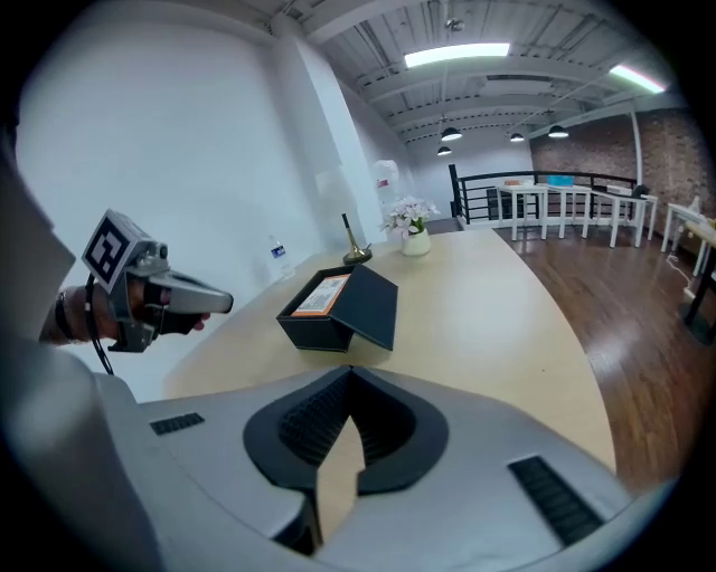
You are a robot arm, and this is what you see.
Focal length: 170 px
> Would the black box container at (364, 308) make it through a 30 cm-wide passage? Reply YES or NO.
YES.
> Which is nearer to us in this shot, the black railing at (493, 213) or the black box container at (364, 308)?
The black box container.
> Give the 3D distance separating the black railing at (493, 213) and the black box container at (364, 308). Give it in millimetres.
Approximately 4240 mm.
